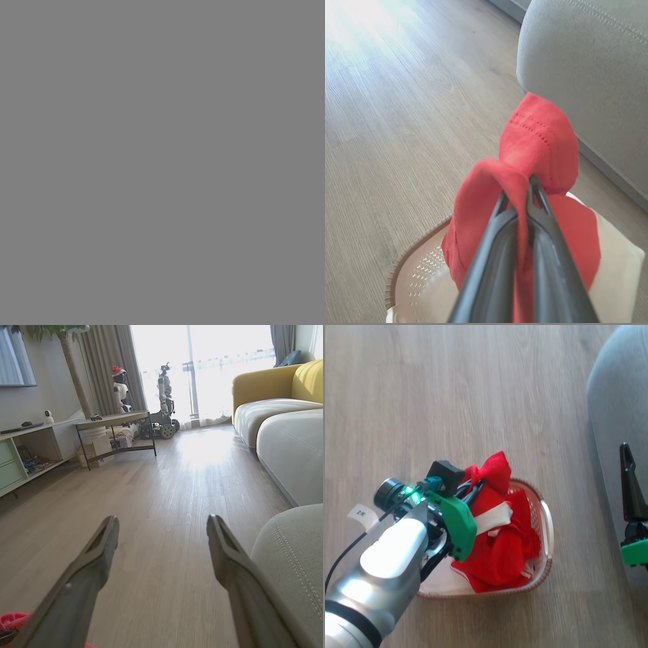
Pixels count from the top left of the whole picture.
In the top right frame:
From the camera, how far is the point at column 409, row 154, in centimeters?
59.3 centimeters
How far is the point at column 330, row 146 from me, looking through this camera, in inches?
24.5 inches
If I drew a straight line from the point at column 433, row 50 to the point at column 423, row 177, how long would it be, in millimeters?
496 millimeters
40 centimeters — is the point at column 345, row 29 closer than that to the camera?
No
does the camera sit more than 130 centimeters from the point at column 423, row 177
No
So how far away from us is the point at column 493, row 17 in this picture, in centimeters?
89.6 centimeters
